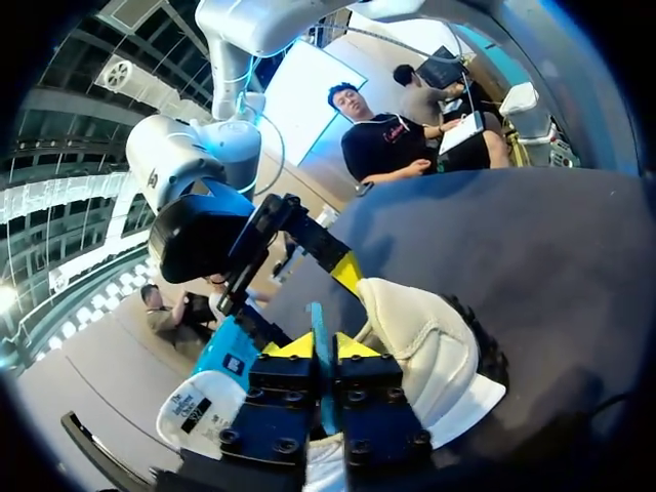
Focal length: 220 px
**Need the closer of the point at <322, 279> and the point at <340, 182> to the camera.
Options: the point at <322, 279> | the point at <340, 182>**
the point at <322, 279>

**Let me know the depth of the point at <302, 267>.
Options: 24 cm | 38 cm | 91 cm | 59 cm**
91 cm

**which one closer to camera, the point at <165, 285> or the point at <444, 132>?
Options: the point at <165, 285> | the point at <444, 132>**
the point at <444, 132>

**Who's closer to the camera, the point at <323, 284> or the point at <422, 336>?
Options: the point at <323, 284> | the point at <422, 336>**
the point at <422, 336>

**Estimate the distance that separates the point at <302, 267> and the point at <444, 132>.
Options: 191 cm | 40 cm | 113 cm | 67 cm**
113 cm

**Calculate the distance from the point at <340, 182> to the point at <323, 284>.
Options: 171 cm | 279 cm | 105 cm**
171 cm

**How far off is the point at <165, 285> from the point at <422, 336>?
Options: 283 cm | 585 cm**
283 cm

